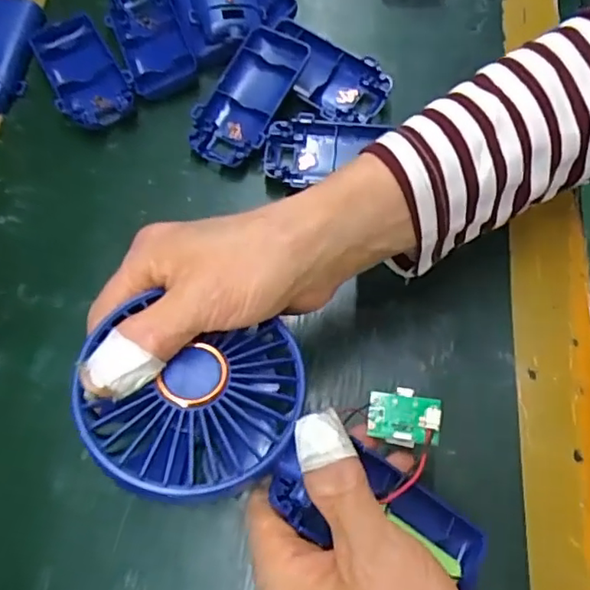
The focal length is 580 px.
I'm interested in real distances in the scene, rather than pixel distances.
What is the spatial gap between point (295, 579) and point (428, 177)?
163 mm

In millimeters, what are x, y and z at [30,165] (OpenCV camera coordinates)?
(-172, -84, 379)

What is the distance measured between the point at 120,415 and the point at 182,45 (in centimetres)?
28.2

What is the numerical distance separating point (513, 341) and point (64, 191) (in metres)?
0.288

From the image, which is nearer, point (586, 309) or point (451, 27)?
point (586, 309)

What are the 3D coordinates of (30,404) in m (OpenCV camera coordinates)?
(-0.146, 0.060, 0.322)

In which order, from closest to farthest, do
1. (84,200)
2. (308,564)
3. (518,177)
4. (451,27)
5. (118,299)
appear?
(308,564) → (118,299) → (518,177) → (84,200) → (451,27)

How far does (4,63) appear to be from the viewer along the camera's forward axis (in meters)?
0.395

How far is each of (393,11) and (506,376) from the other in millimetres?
284

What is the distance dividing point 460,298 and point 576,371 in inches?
2.85

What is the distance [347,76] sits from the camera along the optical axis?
0.387 meters

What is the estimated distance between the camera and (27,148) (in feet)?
1.262

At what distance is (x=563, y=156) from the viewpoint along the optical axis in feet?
0.893

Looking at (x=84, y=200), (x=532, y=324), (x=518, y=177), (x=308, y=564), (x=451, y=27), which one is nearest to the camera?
(x=308, y=564)

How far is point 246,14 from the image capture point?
15.13 inches

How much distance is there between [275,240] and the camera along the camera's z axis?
225mm

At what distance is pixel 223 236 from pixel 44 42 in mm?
279

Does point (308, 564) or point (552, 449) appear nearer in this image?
point (308, 564)

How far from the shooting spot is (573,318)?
1.072ft

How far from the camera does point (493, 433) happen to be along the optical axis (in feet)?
0.996

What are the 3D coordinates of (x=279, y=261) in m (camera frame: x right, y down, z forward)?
(-0.006, -0.013, 0.223)

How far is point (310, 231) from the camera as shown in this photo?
0.756 ft

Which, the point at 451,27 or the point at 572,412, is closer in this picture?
the point at 572,412
